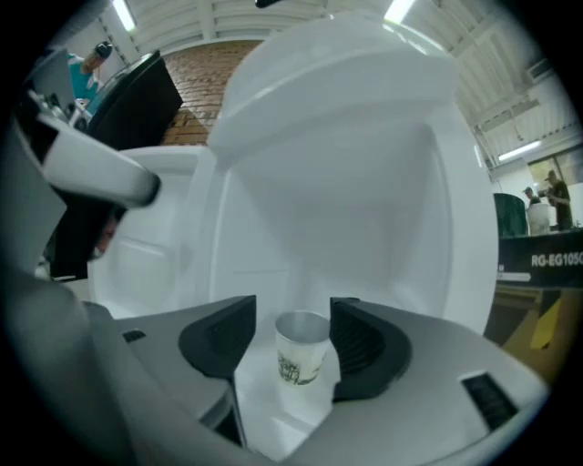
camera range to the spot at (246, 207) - 8.8 inches
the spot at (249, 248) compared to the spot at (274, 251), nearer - the spot at (249, 248)
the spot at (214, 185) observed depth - 7.1 inches
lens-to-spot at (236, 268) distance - 8.5 inches
